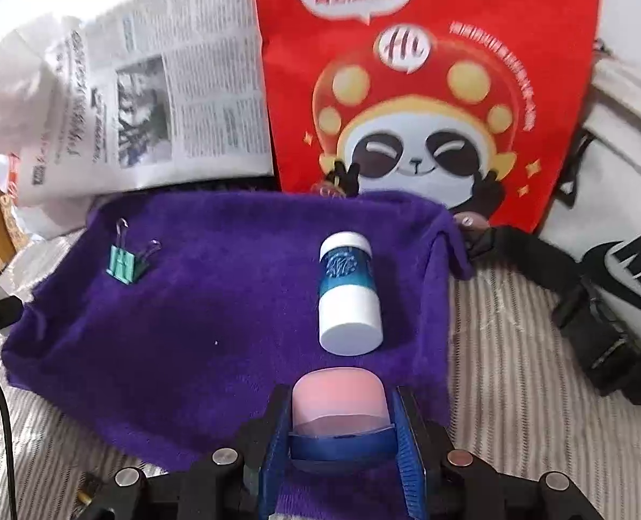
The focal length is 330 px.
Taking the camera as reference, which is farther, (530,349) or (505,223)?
(505,223)

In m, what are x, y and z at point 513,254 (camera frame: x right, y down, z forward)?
(0.150, -0.009, 0.228)

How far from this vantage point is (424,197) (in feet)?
0.77

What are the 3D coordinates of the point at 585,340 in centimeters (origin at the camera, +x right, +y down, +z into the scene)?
(17.9, 4.7, 16.5)

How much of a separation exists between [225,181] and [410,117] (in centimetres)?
16.8

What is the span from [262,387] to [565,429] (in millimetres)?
192

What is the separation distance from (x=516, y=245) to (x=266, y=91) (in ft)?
0.74

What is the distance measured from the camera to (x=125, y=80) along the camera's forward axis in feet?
0.78

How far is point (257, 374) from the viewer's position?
18.8cm

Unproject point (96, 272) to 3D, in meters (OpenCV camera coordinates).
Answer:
(-0.220, 0.003, 0.271)

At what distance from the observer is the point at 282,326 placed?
0.695 feet

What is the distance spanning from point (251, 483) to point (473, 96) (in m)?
0.23

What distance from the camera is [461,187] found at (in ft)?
0.76

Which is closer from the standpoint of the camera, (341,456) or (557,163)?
(341,456)

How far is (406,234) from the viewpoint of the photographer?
236 millimetres

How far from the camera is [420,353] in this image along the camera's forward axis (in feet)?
0.56

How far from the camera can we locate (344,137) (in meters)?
0.23

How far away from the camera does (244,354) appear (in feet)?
0.65

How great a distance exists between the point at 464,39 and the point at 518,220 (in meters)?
0.15

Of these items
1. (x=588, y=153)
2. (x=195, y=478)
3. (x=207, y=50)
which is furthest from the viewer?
(x=207, y=50)

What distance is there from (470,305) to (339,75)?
0.19 meters

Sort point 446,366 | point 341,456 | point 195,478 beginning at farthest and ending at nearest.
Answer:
point 446,366 → point 341,456 → point 195,478
